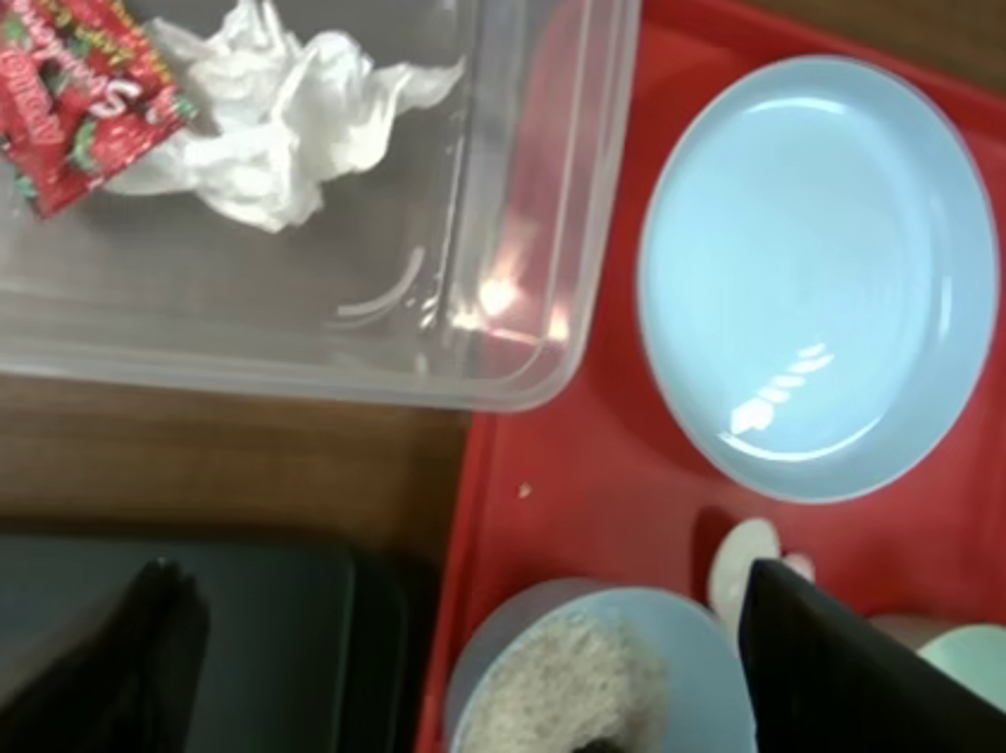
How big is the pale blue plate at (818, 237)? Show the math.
Real size ~ 18.8 cm
Edges: (818, 58), (818, 501)
Apparent size = 501 - 58 = 443 px
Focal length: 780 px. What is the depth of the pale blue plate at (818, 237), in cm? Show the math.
Distance from the camera = focal length * real size / apparent size = 780 * 18.8 / 443 = 33.1 cm
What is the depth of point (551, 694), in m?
0.29
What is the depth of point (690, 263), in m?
0.32
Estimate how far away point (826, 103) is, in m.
0.33
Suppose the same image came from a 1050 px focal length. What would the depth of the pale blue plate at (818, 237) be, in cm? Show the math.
Distance from the camera = focal length * real size / apparent size = 1050 * 18.8 / 443 = 44.6 cm
